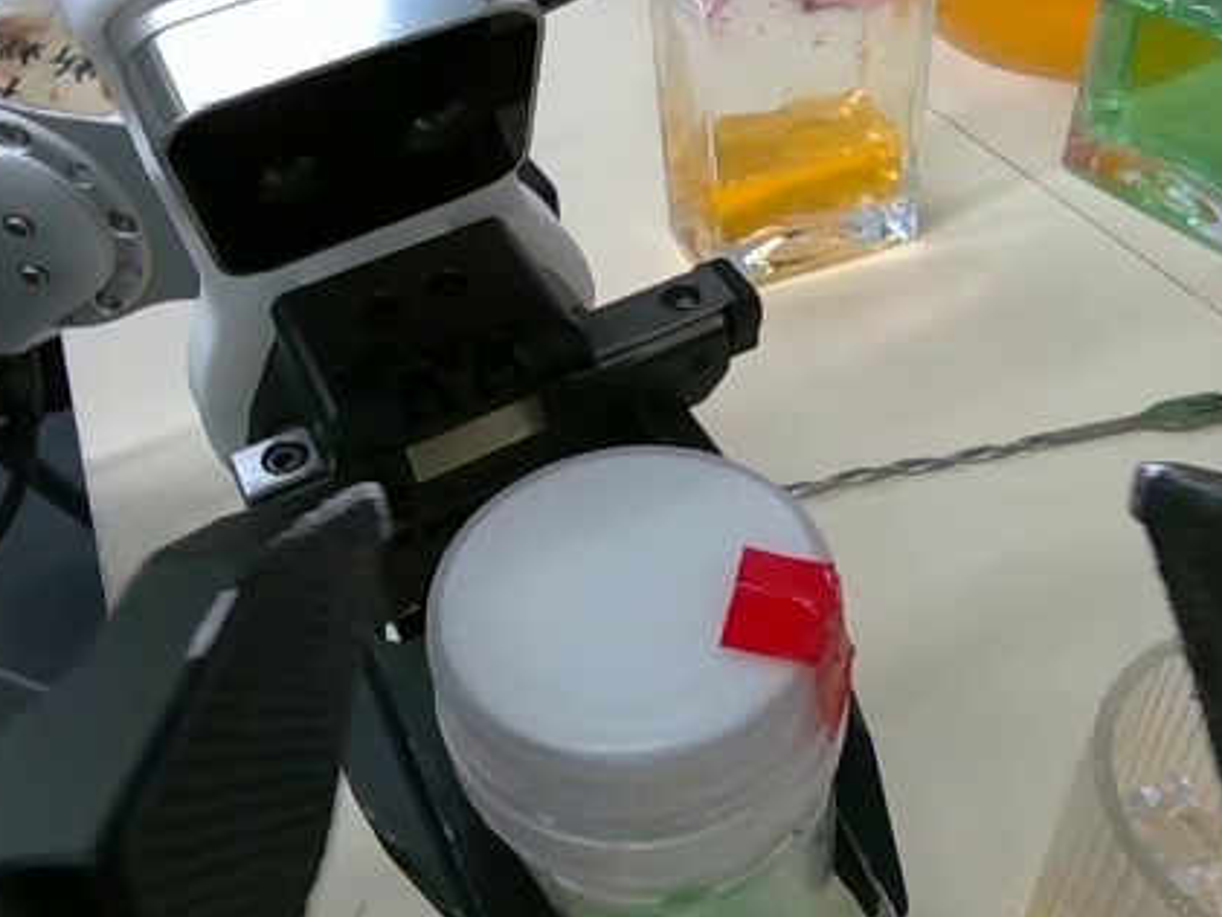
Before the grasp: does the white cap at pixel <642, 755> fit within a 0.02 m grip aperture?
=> No
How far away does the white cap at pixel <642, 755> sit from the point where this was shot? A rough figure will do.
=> 0.10 m
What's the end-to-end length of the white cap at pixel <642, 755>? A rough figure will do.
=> 0.04 m
